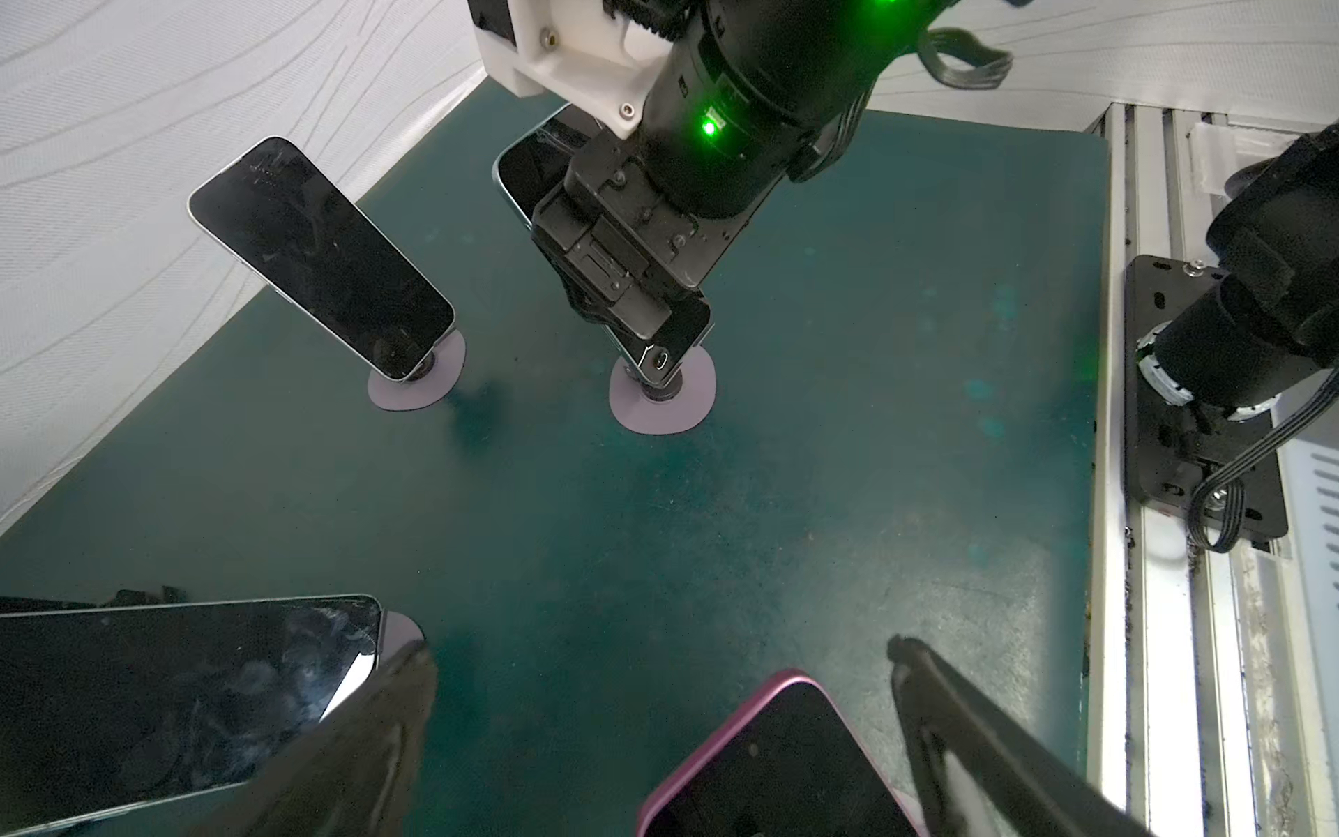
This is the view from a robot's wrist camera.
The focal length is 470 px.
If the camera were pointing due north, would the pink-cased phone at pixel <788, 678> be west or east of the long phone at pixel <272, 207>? East.
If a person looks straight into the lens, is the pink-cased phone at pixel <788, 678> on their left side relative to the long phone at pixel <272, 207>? Yes.
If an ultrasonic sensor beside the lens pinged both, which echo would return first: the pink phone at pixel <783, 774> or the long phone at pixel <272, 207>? The pink phone.
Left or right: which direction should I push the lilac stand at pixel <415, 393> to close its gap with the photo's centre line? Right.
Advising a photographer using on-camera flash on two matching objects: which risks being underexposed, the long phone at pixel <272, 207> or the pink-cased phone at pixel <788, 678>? The long phone.
